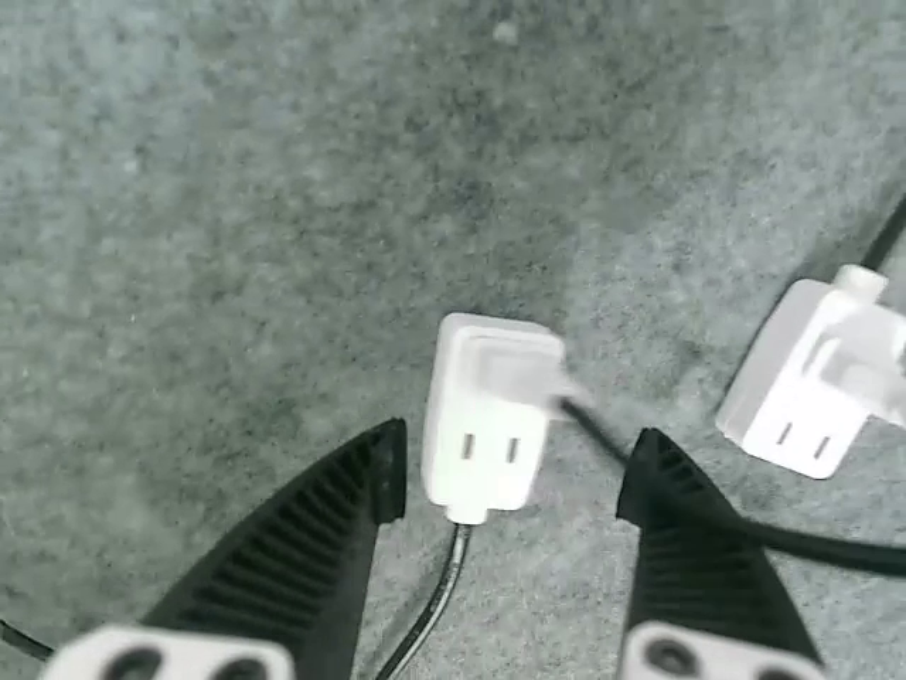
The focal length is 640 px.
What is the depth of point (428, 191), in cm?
16.8
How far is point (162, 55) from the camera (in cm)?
15.5
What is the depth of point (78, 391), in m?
0.176
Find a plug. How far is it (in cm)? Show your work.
Location: (499, 378)
Endpoints: (427, 413), (547, 430)
Size in pixels = √((547 - 427)² + (430 - 413)²) = 121 px
True size ≈ 3.2 cm
Depth = focal length × true size / size in pixels = 640 × 3.2 / 121 = 16.9 cm
